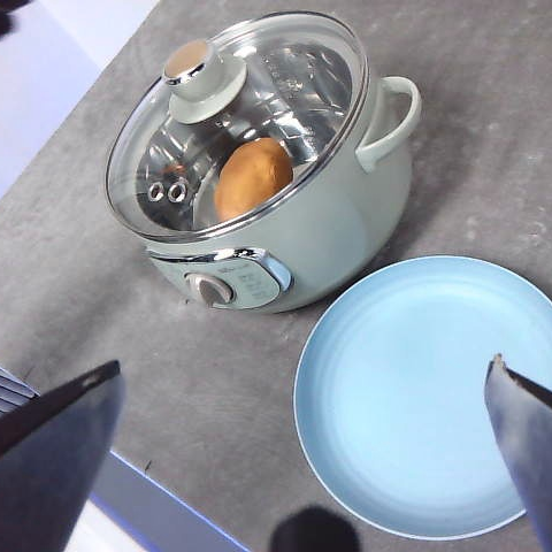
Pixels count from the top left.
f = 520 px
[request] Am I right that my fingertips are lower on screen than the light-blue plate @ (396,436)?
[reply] No.
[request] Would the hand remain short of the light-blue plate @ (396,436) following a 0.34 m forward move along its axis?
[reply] No.
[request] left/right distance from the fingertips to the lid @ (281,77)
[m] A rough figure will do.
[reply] left by 0.02
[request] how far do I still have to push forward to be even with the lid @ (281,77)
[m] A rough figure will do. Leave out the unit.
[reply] 0.39
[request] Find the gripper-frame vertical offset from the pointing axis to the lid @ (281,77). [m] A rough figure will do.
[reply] up by 0.07
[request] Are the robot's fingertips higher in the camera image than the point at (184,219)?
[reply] No.
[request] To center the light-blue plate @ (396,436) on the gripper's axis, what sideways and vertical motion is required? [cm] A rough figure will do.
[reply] right by 6 / down by 17
